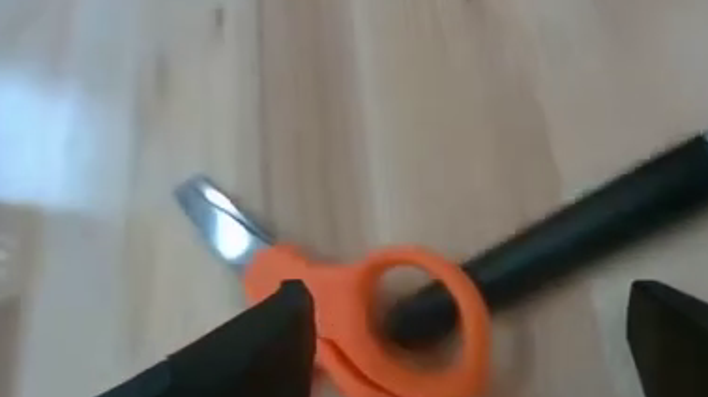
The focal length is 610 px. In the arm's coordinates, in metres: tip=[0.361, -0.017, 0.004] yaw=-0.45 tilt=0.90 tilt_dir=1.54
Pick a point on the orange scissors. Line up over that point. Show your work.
Orange scissors: at (379, 356)
Where the gripper would land: (508, 322)
Error right in the image ~ -0.025 m
Error up in the image ~ -0.005 m
Image right, in the arm's axes = (cos(yaw), sin(yaw)) = (cos(-0.45), sin(-0.45)) = (0.900, -0.435)
Image up, in the arm's axes = (-sin(yaw), cos(yaw)) = (0.435, 0.900)
Move = error right * image right + error up * image up = -0.025 * (0.900, -0.435) + (-0.005) * (0.435, 0.900) = (-0.025, 0.006) m
Target = tip + move = (0.361, -0.017) + (-0.025, 0.006) = (0.336, -0.011) m
Length of the move = sqrt((-0.025)**2 + 0.006**2) = 0.026 m
Lined up before moving (within 0.02 m)? 0.026 >= 0.02, so no
